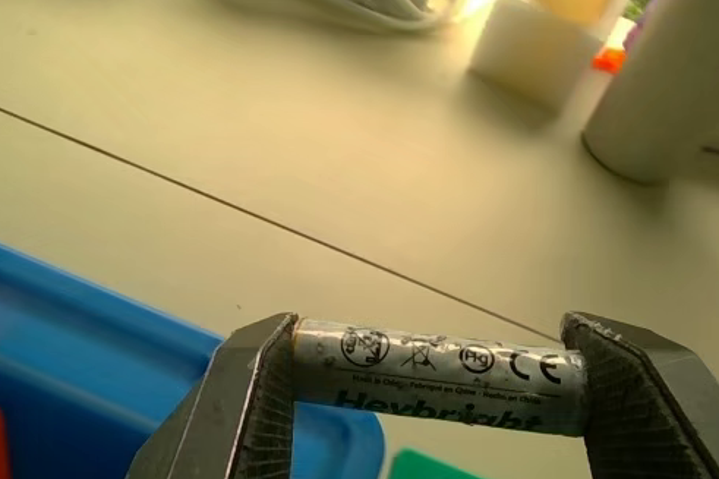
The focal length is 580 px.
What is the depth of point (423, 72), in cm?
41.7
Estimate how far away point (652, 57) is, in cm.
34.4
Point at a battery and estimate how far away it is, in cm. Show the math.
Position in the image: (437, 375)
Edges: (294, 361), (584, 395)
Size in pixels = sqrt((584 - 294)^2 + (395 - 361)^2) = 292 px
True size ≈ 4.5 cm
Depth = focal length * true size / size in pixels = 580 * 4.5 / 292 = 8.9 cm
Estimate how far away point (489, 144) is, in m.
0.387
